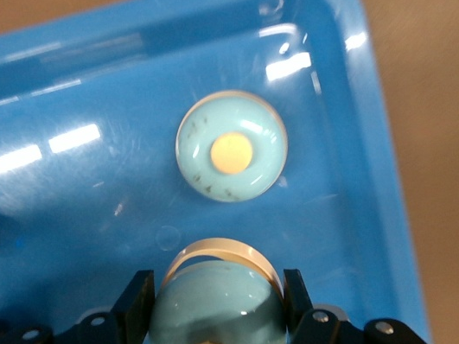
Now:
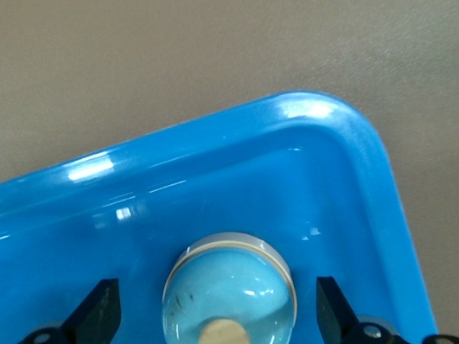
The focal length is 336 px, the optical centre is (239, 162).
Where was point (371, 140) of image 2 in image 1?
[352, 2]
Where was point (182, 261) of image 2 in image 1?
[192, 109]
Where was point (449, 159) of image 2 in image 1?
[414, 43]
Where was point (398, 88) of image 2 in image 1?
out of view
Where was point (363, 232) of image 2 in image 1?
[342, 84]
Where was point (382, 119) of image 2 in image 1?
[362, 6]
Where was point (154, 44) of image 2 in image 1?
out of view
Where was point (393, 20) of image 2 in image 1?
out of view
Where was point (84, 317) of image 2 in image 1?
on the gripper
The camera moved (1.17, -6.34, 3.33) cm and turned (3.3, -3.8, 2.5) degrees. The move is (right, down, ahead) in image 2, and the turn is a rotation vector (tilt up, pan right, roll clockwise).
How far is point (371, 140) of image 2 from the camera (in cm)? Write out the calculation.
Same point in image 1: (352, 2)
Lens distortion: small
With the camera's turn undone = (352, 2) rotated by (-3.3, 3.8, -2.5) degrees = (367, 16)
Parallax in y = 16 - 140 = -124 px
Pixels from centre = 16 - 162 = -146 px
Depth = (focal length * move down - pixels from centre * move ahead) / parallax = (336 * (-6.34) - (-146) * 3.33) / (-124) = (-2130.24 - (-486.18)) / (-124) = -1644.06 / (-124) = 13.3 cm
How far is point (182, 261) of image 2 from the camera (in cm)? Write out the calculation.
Same point in image 1: (192, 109)
Lens distortion: small
With the camera's turn undone = (192, 109) rotated by (-3.3, 3.8, -2.5) degrees = (213, 131)
Parallax in y = 131 - 261 = -130 px
Pixels from centre = 131 - 162 = -31 px
Depth = (focal length * move down - pixels from centre * move ahead) / parallax = (336 * (-6.34) - (-31) * 3.33) / (-130) = (-2130.24 - (-103.23)) / (-130) = -2027.01 / (-130) = 15.6 cm
